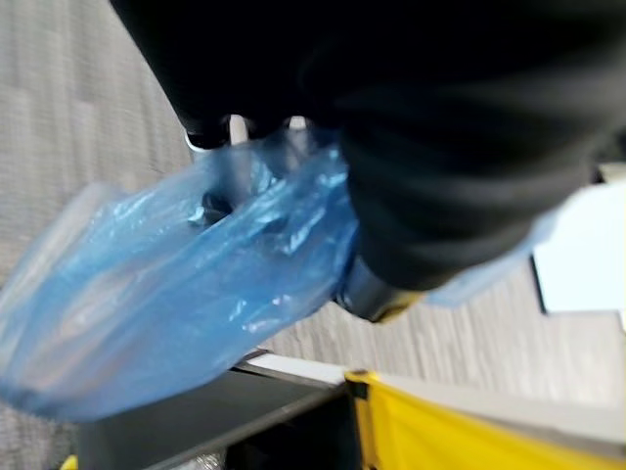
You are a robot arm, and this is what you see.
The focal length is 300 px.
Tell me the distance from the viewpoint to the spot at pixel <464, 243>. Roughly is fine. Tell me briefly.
6 centimetres.
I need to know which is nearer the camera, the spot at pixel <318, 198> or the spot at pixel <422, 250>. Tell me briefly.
The spot at pixel <422, 250>.
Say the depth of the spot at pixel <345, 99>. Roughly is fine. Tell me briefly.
6 centimetres from the camera.
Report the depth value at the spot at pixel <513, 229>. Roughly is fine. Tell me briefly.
6 centimetres from the camera.
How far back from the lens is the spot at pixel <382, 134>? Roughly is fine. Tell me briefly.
6 centimetres or so.
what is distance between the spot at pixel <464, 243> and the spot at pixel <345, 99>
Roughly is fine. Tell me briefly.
Approximately 4 centimetres.
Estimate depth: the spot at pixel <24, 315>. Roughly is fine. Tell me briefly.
The spot at pixel <24, 315> sits about 18 centimetres away.
